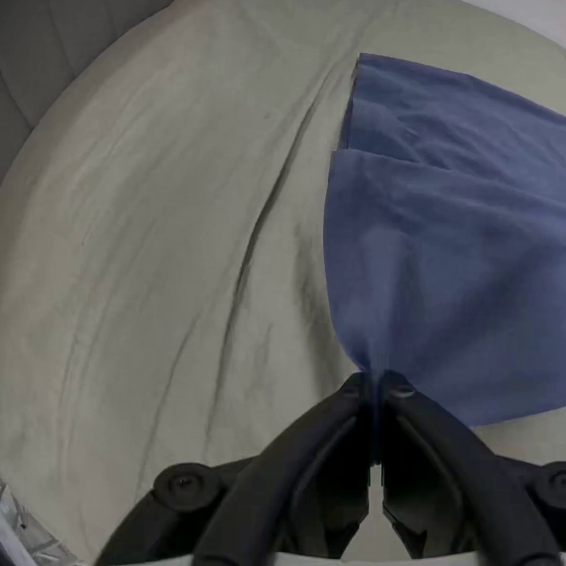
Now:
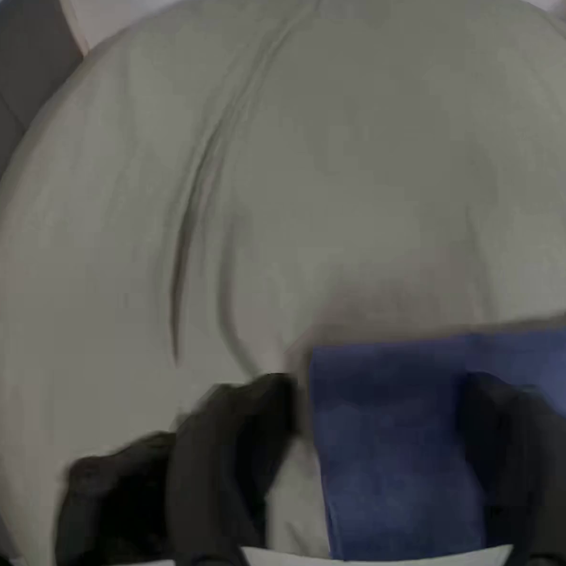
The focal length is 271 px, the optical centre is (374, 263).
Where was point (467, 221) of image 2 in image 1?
[467, 130]
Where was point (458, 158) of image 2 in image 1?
[468, 108]
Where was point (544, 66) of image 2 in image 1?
[543, 87]
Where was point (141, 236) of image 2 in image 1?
[287, 92]
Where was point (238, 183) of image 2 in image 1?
[354, 86]
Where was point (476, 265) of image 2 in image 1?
[469, 146]
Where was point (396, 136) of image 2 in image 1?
[437, 91]
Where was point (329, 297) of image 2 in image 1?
[397, 135]
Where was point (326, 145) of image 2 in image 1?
[402, 84]
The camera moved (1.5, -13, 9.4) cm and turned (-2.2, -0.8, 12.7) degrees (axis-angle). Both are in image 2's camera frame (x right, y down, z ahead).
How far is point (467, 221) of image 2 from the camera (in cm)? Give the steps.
Same point in image 1: (467, 130)
Lens distortion: too large to triangulate
Depth ≈ 12.5 cm
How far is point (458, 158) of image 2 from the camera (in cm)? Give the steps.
Same point in image 1: (468, 108)
Lens distortion: too large to triangulate
Depth ≈ 13.9 cm
